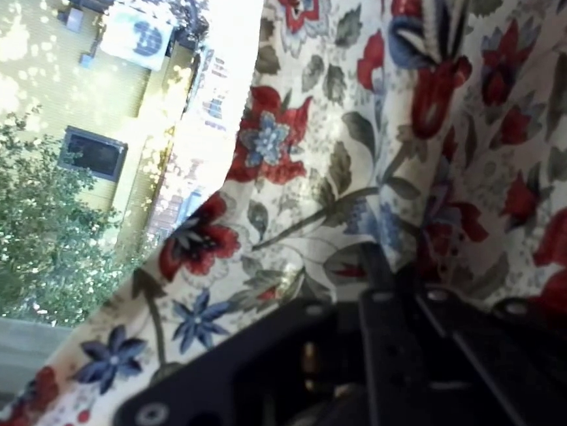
depth of the spot at x=262, y=416:
103 millimetres.
the spot at x=383, y=275 to the spot at x=262, y=416 dist:
56 millimetres.
camera proximity the spot at x=370, y=335 vs the spot at x=397, y=108:
The spot at x=370, y=335.
spatial distance the spot at x=397, y=108 to the spot at x=370, y=335:
76 millimetres.
the spot at x=204, y=355 depth value:
102 millimetres.
